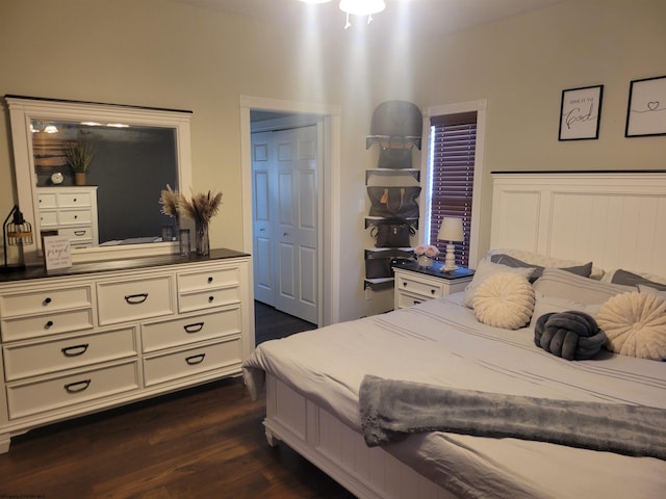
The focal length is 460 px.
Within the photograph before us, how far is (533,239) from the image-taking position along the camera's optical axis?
3396 mm

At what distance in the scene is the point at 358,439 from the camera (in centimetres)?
204

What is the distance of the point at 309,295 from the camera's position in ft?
15.2

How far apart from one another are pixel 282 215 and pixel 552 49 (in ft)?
9.25

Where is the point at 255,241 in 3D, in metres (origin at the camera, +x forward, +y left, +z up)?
(5.36, 0.90, 0.09)

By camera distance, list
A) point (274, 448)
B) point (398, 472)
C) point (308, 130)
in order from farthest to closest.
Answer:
point (308, 130), point (274, 448), point (398, 472)

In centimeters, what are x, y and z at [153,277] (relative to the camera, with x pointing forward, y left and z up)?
(293, 113, -17)

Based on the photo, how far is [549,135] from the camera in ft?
11.0

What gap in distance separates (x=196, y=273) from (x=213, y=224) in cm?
58

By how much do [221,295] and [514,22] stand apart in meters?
2.95

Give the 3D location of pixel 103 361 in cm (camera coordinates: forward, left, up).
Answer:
(279, 138, -67)

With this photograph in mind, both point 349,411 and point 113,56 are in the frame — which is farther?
point 113,56

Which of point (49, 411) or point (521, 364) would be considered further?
point (49, 411)

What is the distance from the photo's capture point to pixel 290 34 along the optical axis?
3.75 meters

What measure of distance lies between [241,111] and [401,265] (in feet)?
5.98

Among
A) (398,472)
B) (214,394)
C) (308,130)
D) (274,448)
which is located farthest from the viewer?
(308,130)

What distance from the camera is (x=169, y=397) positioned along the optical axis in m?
3.19

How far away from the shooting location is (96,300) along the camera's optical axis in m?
2.73

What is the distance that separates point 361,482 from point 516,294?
135 centimetres

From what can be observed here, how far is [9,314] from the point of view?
2.48m

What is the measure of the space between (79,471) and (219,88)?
2.62 meters

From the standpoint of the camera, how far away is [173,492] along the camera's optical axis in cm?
223
